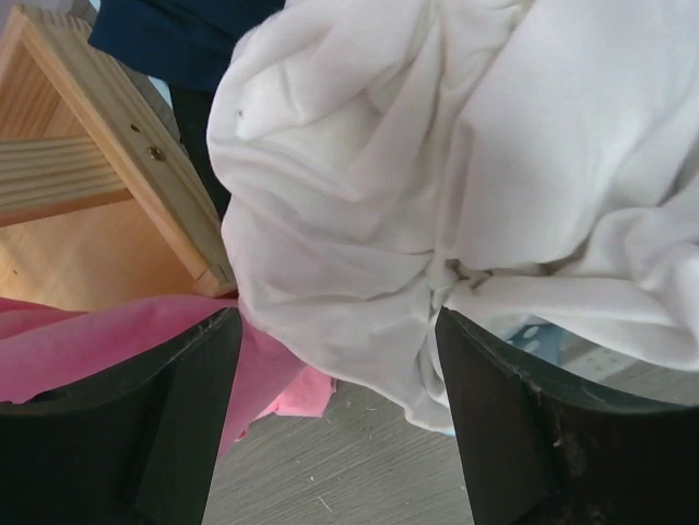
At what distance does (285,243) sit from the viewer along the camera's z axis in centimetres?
16.5

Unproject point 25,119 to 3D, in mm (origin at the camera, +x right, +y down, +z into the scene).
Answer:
(-259, -120, 346)

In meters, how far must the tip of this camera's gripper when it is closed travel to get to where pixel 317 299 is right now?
0.03

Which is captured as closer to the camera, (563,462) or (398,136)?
(563,462)

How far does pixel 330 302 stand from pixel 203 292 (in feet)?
0.42

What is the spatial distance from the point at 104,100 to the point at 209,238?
115 millimetres

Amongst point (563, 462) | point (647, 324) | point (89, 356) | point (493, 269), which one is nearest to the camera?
point (563, 462)

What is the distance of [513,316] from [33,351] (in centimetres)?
21.4

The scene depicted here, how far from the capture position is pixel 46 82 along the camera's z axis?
1.063 ft

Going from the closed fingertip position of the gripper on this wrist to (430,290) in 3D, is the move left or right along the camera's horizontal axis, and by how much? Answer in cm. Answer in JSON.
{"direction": "right", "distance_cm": 3.8}

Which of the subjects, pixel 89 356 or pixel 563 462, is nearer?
pixel 563 462

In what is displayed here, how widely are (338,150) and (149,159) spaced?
0.584 ft

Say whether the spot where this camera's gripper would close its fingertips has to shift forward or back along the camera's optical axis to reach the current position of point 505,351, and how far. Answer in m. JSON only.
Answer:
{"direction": "back", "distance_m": 0.047}

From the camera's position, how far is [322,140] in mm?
158

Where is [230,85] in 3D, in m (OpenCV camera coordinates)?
(-0.040, -0.064, 0.151)

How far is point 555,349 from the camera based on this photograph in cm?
17.2

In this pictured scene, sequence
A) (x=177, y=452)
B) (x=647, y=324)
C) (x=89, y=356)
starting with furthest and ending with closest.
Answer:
(x=89, y=356) > (x=647, y=324) > (x=177, y=452)

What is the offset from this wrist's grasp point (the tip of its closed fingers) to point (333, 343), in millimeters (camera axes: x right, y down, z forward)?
(-2, 13, 24)

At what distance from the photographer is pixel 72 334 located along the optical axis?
0.22 m

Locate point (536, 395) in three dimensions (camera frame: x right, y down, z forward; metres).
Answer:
(0.034, 0.023, 0.075)

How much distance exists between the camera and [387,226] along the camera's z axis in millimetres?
170

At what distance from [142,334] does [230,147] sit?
0.14m

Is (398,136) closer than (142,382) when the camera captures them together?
No

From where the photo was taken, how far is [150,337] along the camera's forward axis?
0.799ft

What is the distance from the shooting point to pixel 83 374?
21.0 centimetres

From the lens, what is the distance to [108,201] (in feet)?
0.89

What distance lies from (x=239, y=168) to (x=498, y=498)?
13.1 cm
